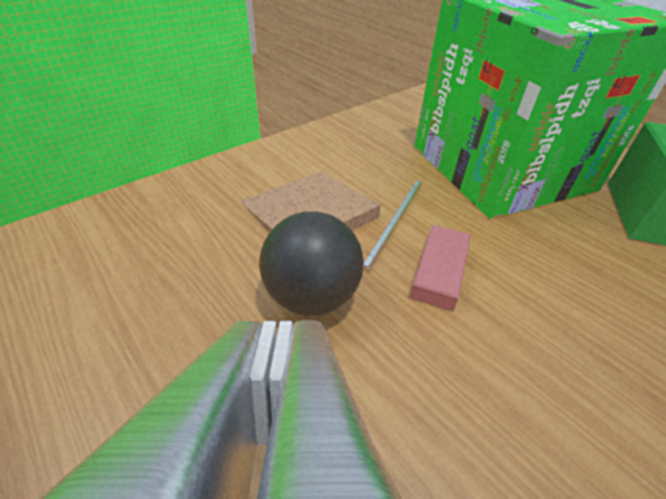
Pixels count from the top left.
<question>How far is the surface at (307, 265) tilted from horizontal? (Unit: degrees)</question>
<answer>48</answer>
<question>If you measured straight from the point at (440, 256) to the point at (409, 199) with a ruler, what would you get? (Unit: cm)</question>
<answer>5.0</answer>
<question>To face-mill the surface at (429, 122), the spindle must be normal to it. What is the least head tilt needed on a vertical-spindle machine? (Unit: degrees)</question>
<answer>90</answer>
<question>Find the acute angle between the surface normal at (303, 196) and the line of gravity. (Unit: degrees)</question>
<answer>9</answer>
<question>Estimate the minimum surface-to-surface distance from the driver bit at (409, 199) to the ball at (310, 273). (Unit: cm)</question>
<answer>1.2</answer>
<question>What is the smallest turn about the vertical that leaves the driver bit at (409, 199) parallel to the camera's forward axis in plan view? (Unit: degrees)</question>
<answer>25</answer>
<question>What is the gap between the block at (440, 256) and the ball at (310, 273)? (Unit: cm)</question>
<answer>2.2</answer>
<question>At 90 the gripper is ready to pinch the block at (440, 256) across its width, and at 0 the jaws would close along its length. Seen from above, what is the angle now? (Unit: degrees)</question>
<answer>68</answer>
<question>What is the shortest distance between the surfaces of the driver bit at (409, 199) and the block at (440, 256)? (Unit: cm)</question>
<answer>1.7</answer>
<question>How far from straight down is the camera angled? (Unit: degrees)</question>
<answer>46</answer>
